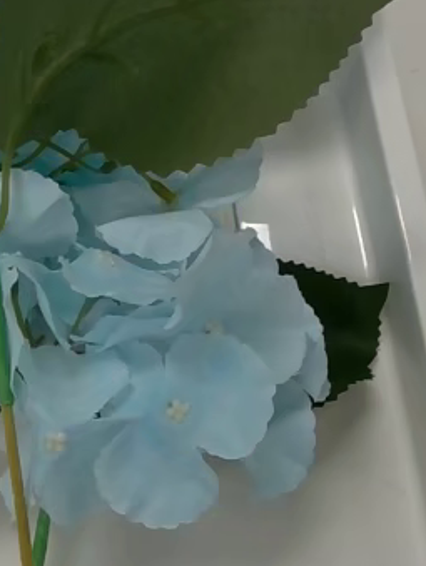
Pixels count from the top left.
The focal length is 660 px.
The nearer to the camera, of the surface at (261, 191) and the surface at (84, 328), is the surface at (84, 328).
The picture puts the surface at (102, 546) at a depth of 22.9 centimetres.
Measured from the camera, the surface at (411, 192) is 24.2 centimetres away.
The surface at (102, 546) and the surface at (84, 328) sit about 9.9 centimetres from each other.
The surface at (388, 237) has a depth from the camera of 25.0 centimetres.
